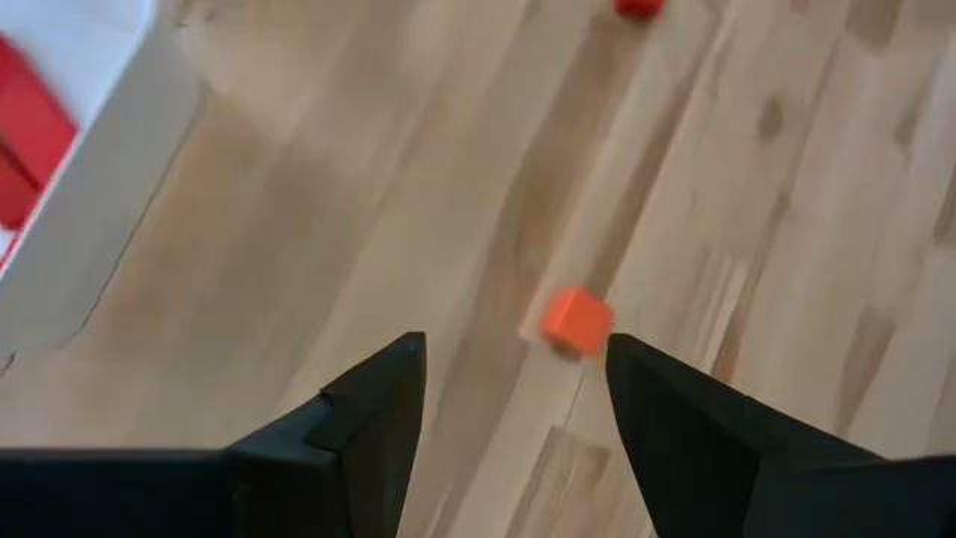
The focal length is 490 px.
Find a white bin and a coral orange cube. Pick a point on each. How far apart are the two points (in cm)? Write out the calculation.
White bin: pixel (97, 45), depth ~ 27.6 cm
Coral orange cube: pixel (578, 316), depth ~ 28.4 cm
Offset across the image ~ 32.0 cm
Depth offset = 28.4 - 27.6 = 0.8 cm
Distance = sqrt(offset across the image**2 + depth offset**2) = sqrt(32.0**2 + 0.8**2) = 32.0 cm
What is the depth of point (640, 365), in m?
0.09
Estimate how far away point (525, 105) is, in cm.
32.2
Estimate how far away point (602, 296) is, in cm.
31.8
